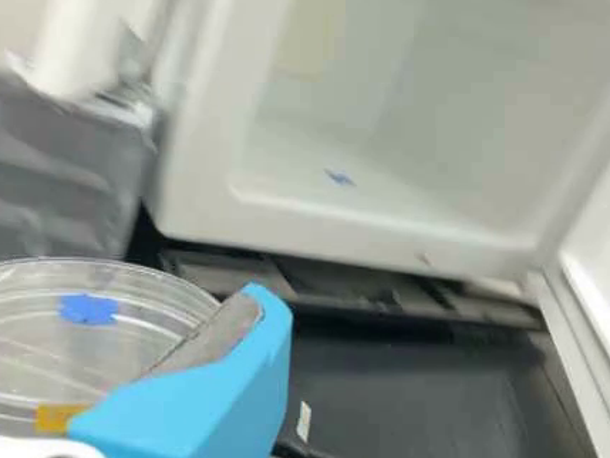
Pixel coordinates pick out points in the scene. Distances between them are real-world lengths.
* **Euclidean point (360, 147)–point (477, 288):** 19.4 cm
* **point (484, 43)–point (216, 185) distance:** 34.2 cm
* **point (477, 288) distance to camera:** 51.3 cm
